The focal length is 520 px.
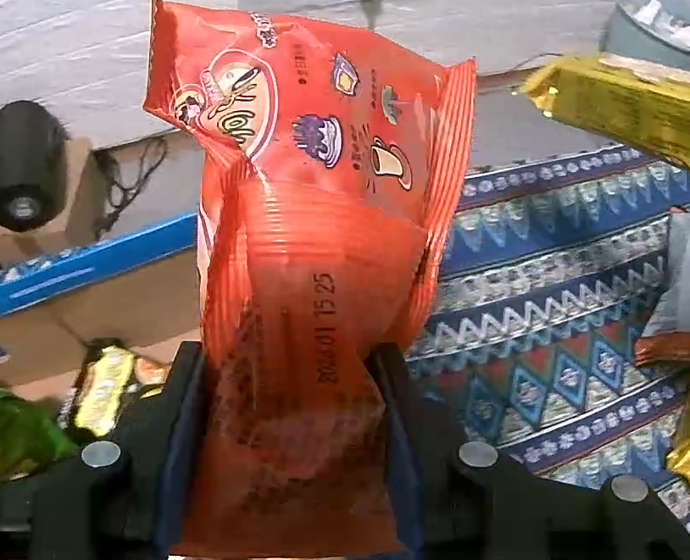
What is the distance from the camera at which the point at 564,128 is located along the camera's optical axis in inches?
38.36

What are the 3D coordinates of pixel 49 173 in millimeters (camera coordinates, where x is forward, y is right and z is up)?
(729, -474, 165)

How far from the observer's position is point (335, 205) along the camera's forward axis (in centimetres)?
10.2

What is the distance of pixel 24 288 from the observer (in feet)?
0.894

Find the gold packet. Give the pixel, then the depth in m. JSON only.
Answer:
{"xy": [687, 129], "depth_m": 0.177}

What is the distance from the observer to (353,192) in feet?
0.347

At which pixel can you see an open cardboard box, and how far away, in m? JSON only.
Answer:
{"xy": [50, 318], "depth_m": 0.301}

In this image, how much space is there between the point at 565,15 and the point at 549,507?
1092 mm

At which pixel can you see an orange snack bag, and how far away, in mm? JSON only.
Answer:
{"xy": [312, 191], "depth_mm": 101}

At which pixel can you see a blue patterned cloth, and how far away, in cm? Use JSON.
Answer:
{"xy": [560, 329], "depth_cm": 36.0}

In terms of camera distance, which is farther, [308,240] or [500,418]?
[500,418]

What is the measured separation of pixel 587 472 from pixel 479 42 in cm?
86.1

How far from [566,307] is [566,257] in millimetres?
44

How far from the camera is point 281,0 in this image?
2.488ft

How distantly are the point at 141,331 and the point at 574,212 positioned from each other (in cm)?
35.1

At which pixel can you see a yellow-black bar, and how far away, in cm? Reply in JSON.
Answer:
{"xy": [102, 384], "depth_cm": 31.0}

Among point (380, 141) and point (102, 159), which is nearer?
point (380, 141)

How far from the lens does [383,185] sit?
0.113 metres

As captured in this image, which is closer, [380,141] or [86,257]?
[380,141]

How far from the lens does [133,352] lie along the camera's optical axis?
32.1cm

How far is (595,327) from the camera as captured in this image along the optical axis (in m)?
0.363

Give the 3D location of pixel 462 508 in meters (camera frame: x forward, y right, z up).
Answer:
(0.074, 0.019, -0.036)
